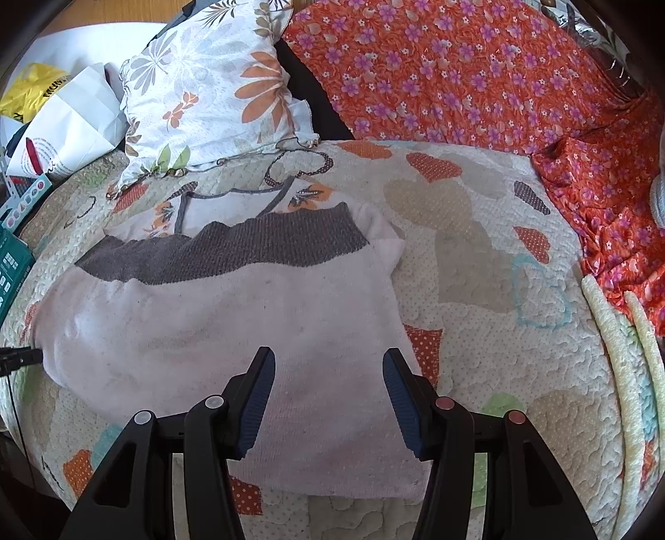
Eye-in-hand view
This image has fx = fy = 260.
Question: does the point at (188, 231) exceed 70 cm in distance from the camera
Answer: No

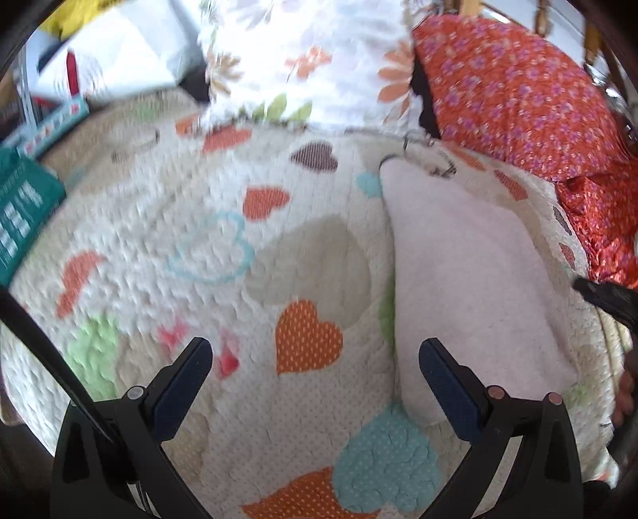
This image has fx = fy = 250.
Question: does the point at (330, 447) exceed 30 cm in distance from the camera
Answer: No

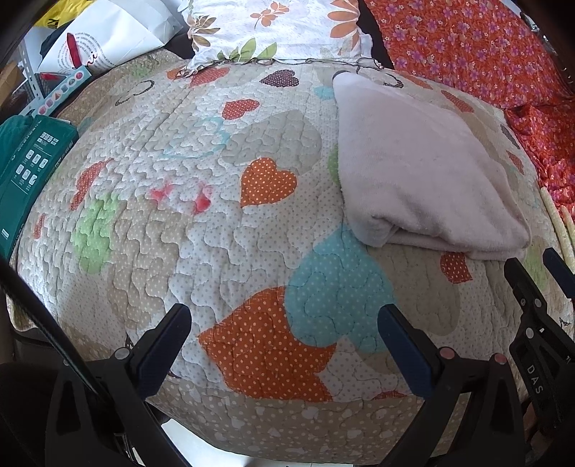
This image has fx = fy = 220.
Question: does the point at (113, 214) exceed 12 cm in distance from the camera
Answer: Yes

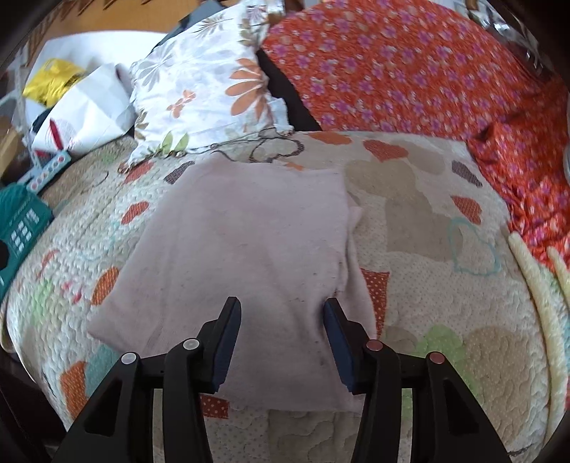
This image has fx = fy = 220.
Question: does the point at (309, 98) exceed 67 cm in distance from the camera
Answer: No

